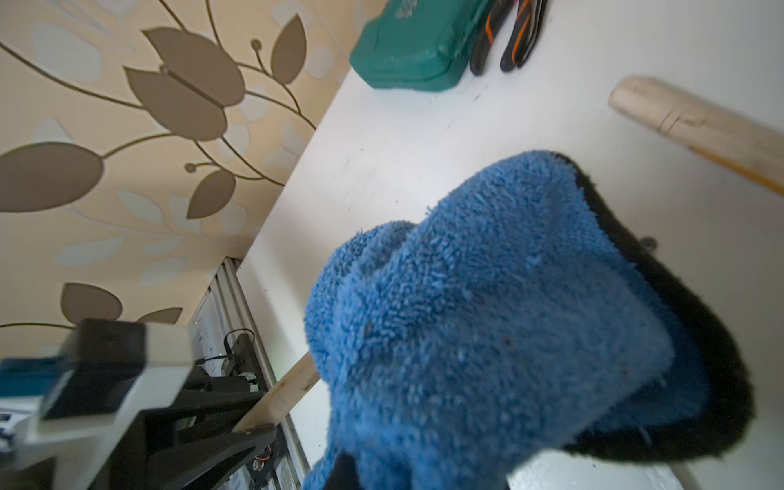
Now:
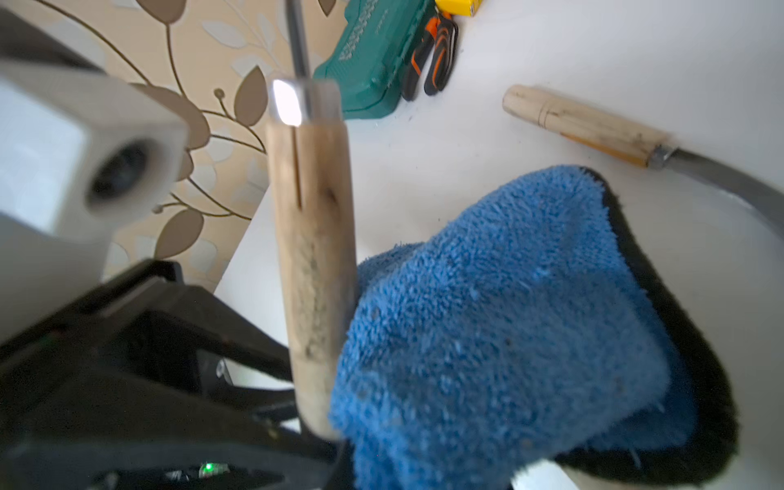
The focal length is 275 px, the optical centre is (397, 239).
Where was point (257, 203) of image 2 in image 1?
[290, 169]
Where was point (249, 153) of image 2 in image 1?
[284, 114]
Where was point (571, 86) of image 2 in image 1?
[706, 84]
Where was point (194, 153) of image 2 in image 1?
[228, 111]
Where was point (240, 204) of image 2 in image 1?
[273, 169]
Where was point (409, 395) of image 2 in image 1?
moved
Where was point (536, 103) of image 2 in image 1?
[662, 105]
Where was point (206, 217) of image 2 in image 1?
[238, 179]
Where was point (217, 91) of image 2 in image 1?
[254, 41]
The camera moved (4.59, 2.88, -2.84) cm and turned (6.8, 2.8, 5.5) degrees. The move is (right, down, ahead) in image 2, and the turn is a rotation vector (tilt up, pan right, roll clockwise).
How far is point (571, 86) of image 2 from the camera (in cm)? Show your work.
Same point in image 1: (706, 84)
Lens distortion: small, but non-square pixels can throw off triangulation
Estimated depth ≈ 24.8 cm
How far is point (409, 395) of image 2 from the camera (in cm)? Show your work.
Same point in image 1: it moved, so can't triangulate
Estimated depth ≈ 6.1 cm
